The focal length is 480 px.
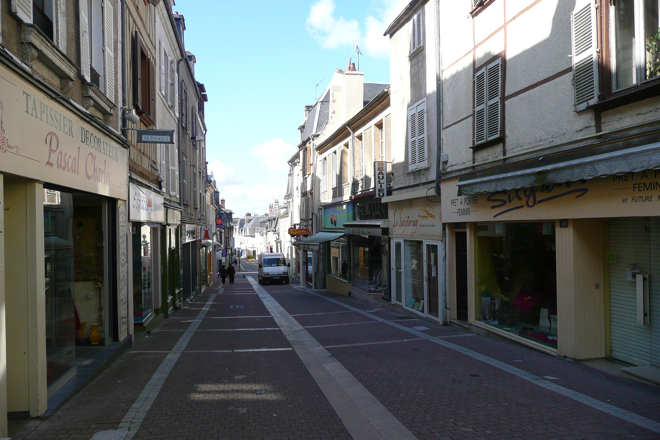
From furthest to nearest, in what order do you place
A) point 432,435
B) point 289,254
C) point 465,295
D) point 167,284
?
point 289,254 → point 167,284 → point 465,295 → point 432,435

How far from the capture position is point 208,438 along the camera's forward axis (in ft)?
15.7

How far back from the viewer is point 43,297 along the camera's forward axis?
17.7 feet

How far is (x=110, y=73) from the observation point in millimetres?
8648

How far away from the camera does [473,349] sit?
8805mm

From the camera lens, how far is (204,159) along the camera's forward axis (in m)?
30.7

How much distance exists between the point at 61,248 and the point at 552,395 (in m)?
6.77

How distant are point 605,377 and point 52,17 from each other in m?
8.74

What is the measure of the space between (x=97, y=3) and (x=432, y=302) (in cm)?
997

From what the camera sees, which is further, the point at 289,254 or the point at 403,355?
the point at 289,254

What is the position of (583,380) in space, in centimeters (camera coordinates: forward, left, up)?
(653, -346, -219)

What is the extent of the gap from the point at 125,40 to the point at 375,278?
1253 centimetres

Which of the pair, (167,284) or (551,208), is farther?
(167,284)

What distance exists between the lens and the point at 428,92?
1284 centimetres

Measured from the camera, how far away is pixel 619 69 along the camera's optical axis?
6.54m

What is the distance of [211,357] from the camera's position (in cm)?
856

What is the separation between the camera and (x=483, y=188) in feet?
30.1

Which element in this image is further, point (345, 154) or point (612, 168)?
point (345, 154)

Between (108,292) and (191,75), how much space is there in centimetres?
1687

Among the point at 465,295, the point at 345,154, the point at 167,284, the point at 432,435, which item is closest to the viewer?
the point at 432,435

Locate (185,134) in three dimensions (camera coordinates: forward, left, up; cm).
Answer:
(2034, 615, 362)

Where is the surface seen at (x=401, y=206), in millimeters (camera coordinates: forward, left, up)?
(14875, -2212, 418)

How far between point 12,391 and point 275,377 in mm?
3302
